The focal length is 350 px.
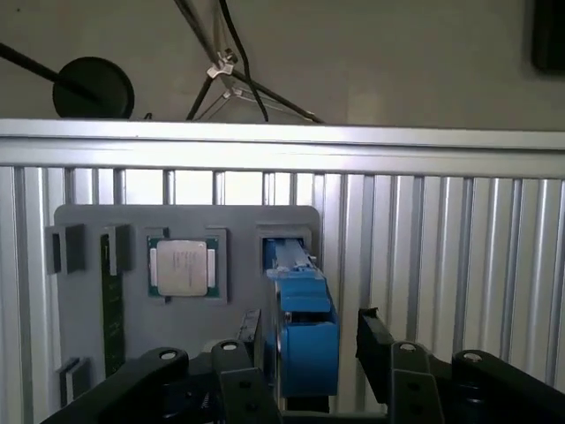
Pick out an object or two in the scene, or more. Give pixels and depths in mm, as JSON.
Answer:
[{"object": "square chip", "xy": [183, 268], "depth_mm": 259}]

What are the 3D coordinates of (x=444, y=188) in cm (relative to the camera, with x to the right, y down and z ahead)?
(13.1, -2.3, 28.1)

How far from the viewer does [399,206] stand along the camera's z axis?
281mm

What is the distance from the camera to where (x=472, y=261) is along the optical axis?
0.932 ft

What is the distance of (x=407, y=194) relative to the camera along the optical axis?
11.04 inches

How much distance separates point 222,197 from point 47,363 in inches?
7.93

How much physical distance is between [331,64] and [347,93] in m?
0.100

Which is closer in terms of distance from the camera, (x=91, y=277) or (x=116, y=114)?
(x=91, y=277)

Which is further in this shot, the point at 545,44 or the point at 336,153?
the point at 545,44

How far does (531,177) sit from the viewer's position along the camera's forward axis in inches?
11.09

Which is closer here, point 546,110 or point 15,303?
point 15,303

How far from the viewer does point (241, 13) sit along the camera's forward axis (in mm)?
1065

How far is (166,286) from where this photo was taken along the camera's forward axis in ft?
0.855

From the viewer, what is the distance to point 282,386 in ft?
0.408

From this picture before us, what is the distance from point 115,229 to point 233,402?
203mm

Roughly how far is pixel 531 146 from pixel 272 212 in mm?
215

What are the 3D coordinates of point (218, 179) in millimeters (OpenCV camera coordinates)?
(-50, -30, 278)

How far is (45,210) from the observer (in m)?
0.277
